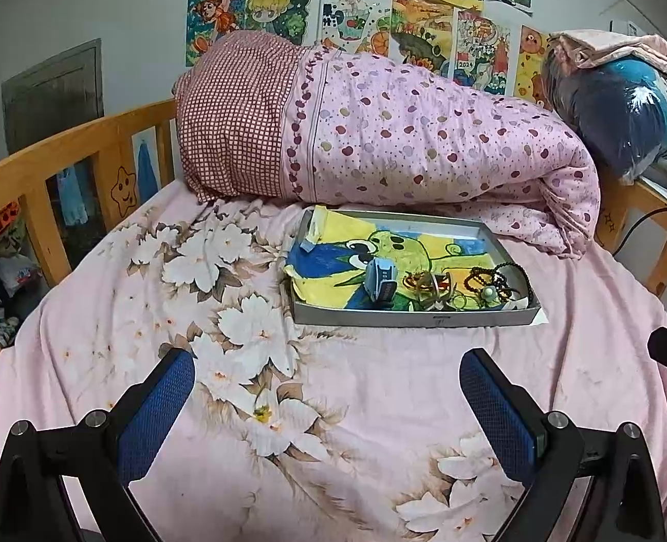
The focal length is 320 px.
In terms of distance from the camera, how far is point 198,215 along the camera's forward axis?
1.840 ft

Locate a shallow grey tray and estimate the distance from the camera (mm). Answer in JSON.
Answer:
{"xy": [404, 318], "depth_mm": 374}

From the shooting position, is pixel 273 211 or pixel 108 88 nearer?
pixel 273 211

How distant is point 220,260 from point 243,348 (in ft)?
0.57

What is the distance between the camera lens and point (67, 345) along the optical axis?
0.27 m

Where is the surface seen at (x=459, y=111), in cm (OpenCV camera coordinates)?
(25.4, -31.5, 53.5)

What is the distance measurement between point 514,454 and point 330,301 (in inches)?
14.07

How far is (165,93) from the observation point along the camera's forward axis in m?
1.04

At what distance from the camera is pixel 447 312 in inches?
14.53

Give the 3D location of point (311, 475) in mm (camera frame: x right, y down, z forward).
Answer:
(-16, 165, 215)

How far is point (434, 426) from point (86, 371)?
37.3cm

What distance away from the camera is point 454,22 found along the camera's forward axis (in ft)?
2.98

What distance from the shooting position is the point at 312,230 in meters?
0.53

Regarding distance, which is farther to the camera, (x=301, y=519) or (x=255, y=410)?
(x=255, y=410)

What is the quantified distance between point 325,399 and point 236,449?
0.326 feet

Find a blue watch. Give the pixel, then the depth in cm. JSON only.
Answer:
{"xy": [380, 282], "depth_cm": 37.9}

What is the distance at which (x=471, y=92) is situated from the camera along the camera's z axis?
1.992ft

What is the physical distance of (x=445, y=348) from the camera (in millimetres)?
359

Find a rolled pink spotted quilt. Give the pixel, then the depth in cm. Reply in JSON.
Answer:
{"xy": [399, 136], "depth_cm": 52.0}
